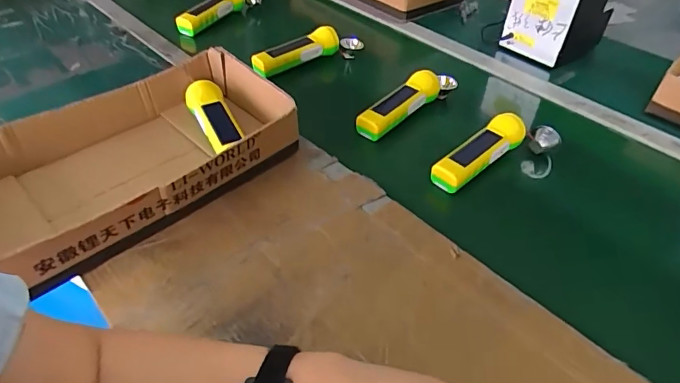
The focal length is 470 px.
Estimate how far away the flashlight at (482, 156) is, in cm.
65.4
